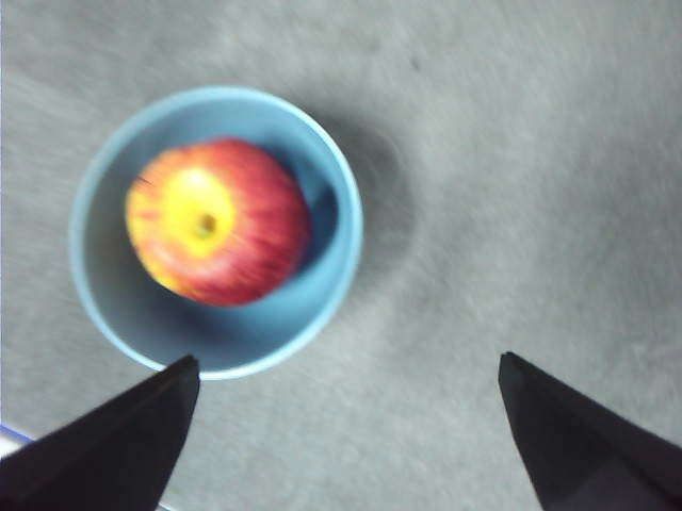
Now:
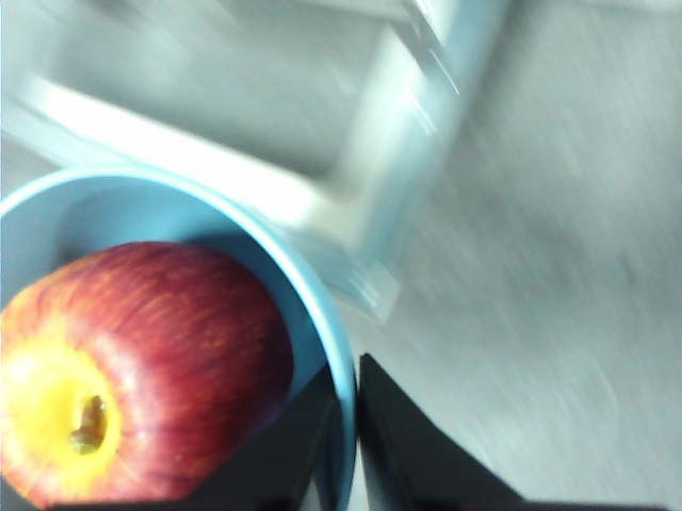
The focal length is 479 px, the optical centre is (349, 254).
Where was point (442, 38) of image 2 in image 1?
out of view
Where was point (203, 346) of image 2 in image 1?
moved
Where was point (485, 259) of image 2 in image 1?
[311, 72]
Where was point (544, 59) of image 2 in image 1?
out of view
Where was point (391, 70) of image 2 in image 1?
out of view
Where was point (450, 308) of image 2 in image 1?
hidden
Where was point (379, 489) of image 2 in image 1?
on the gripper
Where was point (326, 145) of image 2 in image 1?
out of view
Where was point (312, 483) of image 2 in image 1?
on the gripper
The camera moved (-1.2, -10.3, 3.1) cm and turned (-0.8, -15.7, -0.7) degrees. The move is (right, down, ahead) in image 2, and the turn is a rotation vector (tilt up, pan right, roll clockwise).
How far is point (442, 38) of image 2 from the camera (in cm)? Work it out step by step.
Same point in image 1: out of view, so can't triangulate
Estimated depth ≈ 23.8 cm
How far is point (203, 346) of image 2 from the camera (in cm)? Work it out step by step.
Same point in image 1: it moved, so can't triangulate
Estimated depth ≈ 10.7 cm
